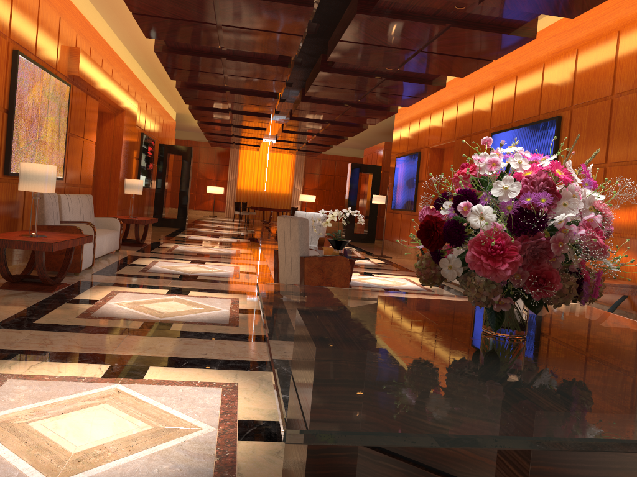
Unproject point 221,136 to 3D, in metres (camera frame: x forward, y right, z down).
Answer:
(20.33, -3.59, -2.96)

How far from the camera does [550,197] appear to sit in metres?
1.51

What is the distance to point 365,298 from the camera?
229 centimetres

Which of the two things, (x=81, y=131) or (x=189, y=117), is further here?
(x=189, y=117)

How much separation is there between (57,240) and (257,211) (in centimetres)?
2305

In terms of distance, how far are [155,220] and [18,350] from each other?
7589mm

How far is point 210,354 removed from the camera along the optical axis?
3.85m

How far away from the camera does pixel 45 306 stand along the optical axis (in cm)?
488

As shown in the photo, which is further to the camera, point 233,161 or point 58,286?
point 233,161

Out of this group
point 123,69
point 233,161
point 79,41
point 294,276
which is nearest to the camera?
point 294,276

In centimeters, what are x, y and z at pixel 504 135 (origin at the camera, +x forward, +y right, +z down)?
(890, 301, -131)

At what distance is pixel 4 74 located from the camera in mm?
6177

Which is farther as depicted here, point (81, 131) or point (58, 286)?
point (81, 131)

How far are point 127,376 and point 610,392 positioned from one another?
275 cm

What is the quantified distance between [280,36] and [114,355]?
498cm

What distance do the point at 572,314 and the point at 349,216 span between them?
15097 millimetres

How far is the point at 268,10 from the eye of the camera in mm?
6313

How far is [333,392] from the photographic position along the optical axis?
111 centimetres

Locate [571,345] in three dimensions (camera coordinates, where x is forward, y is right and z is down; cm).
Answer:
(175, 80, 41)

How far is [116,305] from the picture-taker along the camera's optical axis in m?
5.19

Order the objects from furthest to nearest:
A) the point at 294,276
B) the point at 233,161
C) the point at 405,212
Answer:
the point at 233,161 > the point at 405,212 > the point at 294,276

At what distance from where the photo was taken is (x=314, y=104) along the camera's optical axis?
1202 centimetres

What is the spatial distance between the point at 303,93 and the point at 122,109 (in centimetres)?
384
